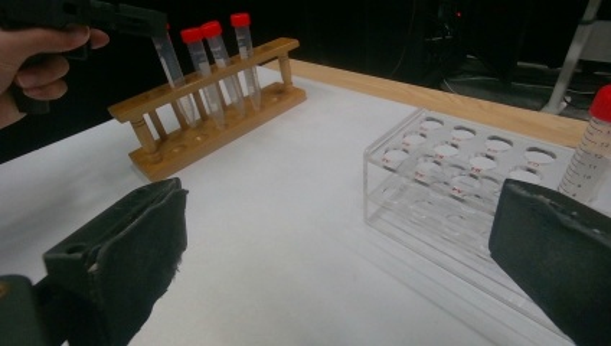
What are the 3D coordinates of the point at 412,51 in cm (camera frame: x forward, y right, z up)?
(145.6, 50.4, 56.6)

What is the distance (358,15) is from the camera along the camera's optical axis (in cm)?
142.4

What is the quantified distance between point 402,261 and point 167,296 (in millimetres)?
176

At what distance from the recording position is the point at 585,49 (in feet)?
4.089

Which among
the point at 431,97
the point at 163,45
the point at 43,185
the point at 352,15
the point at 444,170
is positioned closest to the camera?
the point at 444,170

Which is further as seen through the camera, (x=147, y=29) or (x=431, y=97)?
(x=431, y=97)

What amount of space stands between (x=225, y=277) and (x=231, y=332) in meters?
0.043

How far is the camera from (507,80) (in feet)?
4.667

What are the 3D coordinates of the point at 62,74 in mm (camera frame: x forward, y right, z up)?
(288, -224, 91)

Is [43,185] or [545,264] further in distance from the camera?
[43,185]

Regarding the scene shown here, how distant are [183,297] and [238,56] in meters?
0.287

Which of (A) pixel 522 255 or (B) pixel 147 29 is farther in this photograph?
(B) pixel 147 29

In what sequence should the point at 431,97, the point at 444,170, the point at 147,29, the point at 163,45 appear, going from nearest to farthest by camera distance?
the point at 444,170, the point at 147,29, the point at 163,45, the point at 431,97

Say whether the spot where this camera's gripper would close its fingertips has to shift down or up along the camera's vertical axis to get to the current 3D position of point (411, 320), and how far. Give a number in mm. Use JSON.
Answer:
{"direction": "down", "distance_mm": 86}

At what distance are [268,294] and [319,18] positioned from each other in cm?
150.4

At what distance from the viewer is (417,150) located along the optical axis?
0.704ft

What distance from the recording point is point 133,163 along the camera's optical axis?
38.7 cm

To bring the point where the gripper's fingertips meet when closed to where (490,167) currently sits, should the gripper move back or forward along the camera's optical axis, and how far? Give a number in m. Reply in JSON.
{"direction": "forward", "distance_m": 0.082}

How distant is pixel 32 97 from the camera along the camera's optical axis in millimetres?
282

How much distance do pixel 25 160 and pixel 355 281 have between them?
48.2cm

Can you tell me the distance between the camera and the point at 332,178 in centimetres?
31.3

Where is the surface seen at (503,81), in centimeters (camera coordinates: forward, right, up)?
(145.3, 92.9, 42.6)

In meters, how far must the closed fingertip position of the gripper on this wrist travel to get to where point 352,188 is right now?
0.189

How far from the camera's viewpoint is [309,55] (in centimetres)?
160.3

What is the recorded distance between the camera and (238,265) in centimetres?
24.5

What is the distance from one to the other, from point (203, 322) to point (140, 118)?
0.695 ft

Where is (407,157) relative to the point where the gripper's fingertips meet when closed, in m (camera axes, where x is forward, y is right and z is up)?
(0.099, 0.060, 0.016)
